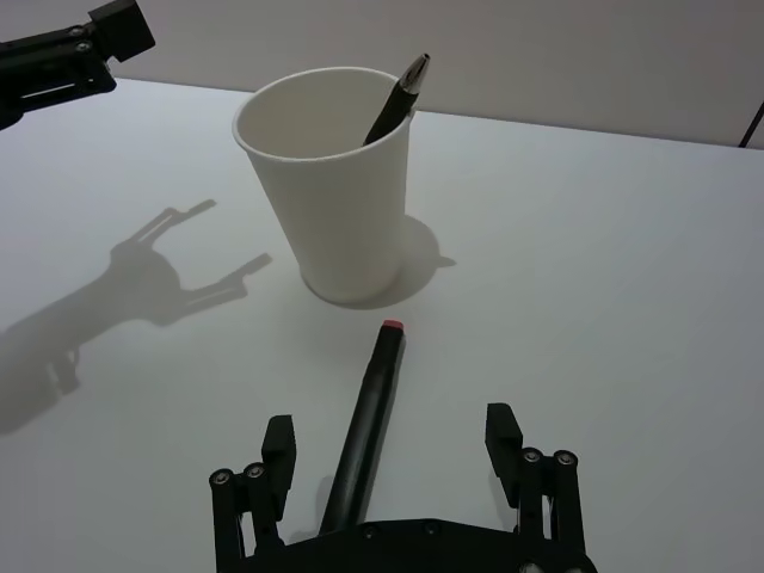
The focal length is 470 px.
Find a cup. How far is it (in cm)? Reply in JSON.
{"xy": [336, 191], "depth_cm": 21.8}
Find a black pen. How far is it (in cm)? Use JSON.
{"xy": [404, 94], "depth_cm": 20.3}
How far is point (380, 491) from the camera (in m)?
0.22
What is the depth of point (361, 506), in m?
0.21
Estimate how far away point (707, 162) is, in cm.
35.2
